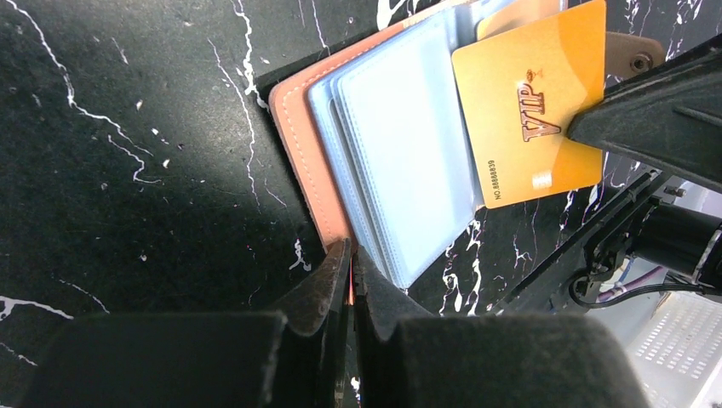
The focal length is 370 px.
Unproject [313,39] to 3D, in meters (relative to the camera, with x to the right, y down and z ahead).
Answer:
(-0.013, -0.053, 0.116)

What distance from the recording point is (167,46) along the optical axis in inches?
3.68

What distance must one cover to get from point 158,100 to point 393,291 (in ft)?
0.26

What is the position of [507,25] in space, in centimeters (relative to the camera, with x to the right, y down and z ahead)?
(6.1, -7.2, 14.5)

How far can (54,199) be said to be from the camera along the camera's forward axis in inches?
3.57

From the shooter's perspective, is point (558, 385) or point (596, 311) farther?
point (596, 311)

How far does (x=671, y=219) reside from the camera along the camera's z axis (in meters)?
0.35

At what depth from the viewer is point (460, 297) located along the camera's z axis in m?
0.23

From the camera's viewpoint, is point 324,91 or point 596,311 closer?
point 324,91

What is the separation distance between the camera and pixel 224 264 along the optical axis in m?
0.12

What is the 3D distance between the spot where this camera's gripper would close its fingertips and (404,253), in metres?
0.02

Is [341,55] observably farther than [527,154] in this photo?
No

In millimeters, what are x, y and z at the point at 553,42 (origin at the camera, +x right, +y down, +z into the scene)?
(75, -62, 137)

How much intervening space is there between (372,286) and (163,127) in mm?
71

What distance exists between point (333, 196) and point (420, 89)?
0.05 m

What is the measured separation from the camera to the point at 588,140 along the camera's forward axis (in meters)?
0.15

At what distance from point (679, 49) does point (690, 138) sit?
229 mm

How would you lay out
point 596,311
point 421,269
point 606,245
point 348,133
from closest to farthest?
point 348,133
point 421,269
point 606,245
point 596,311

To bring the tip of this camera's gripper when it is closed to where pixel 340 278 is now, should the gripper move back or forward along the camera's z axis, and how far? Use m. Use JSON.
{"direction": "back", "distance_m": 0.038}

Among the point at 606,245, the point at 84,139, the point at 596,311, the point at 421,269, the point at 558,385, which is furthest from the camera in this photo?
the point at 596,311

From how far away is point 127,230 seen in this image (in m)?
0.10

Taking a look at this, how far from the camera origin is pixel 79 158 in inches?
3.58

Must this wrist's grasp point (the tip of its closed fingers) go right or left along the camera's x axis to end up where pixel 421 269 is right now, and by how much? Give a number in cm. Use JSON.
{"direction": "right", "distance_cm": 3.2}

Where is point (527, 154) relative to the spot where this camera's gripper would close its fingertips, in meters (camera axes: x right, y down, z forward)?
(0.081, -0.042, 0.017)

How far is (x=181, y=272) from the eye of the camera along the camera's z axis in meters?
0.12

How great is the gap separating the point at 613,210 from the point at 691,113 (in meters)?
0.24

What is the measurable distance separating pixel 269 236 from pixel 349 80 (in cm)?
6.0
